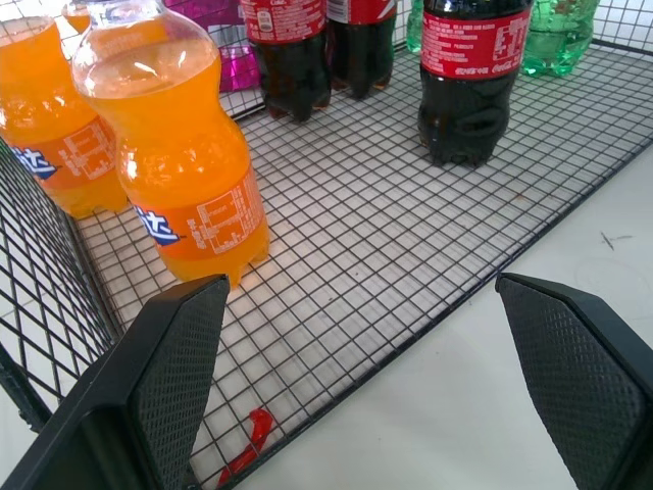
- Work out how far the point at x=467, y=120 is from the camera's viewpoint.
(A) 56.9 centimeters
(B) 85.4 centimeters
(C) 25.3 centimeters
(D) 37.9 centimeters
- C
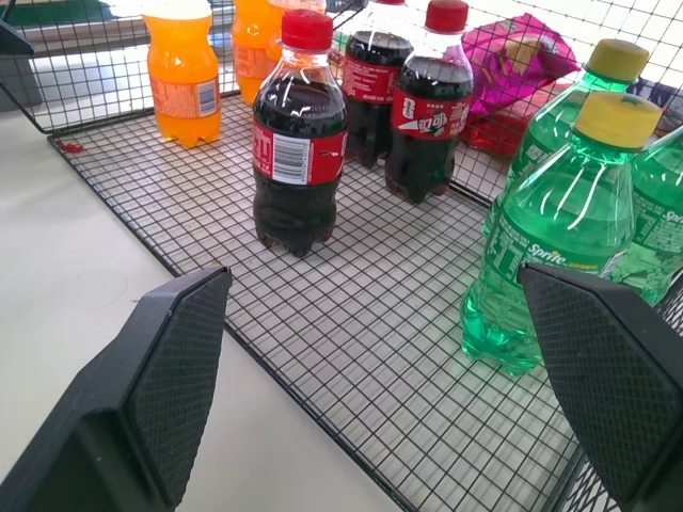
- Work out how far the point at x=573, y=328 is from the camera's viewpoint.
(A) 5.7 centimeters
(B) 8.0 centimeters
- B
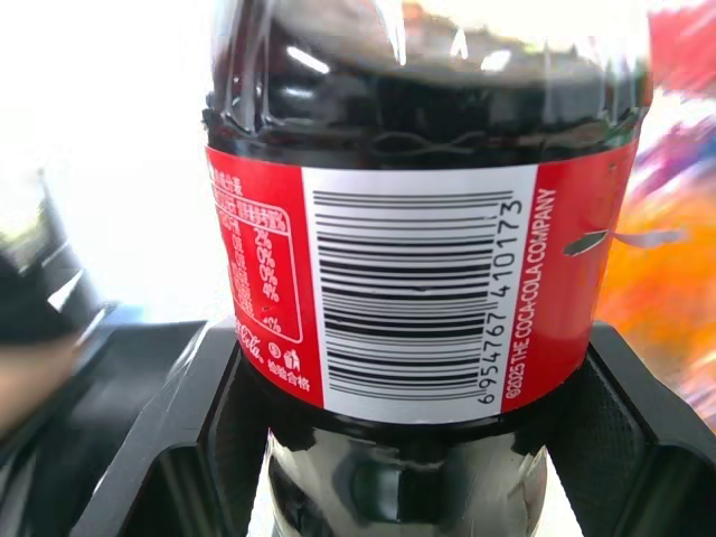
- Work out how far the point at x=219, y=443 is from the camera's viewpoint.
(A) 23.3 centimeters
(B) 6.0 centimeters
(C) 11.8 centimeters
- B
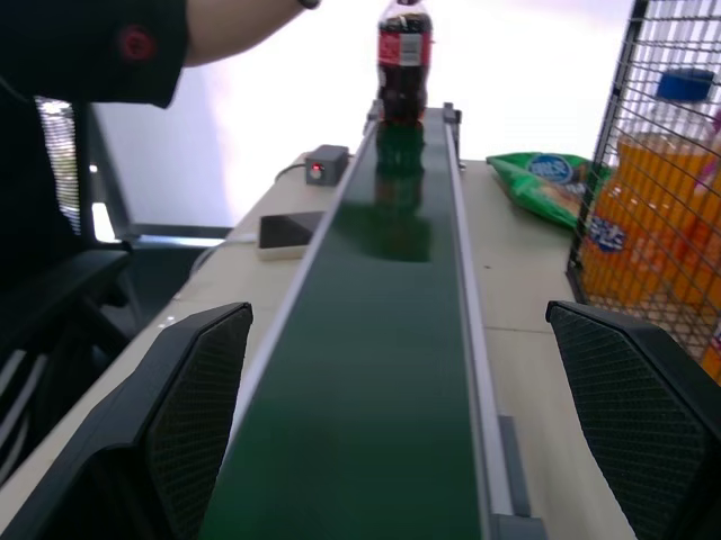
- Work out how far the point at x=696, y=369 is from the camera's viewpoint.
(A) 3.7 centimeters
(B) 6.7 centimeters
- B
